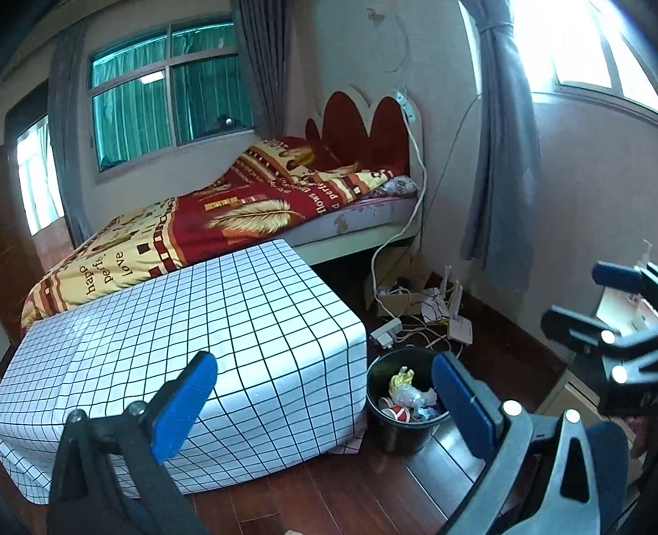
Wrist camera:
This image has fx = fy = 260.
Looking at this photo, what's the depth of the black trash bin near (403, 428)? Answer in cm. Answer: ~42.3 centimeters.
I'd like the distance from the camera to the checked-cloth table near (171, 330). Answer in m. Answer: ~0.457 meters.
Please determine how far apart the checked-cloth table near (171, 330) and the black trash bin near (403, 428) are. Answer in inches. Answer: ~20.7 inches.
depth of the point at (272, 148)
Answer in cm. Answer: ~166.4 centimeters.
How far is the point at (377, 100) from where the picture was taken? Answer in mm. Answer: ~1204 millimeters.
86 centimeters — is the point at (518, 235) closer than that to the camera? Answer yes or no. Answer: Yes.
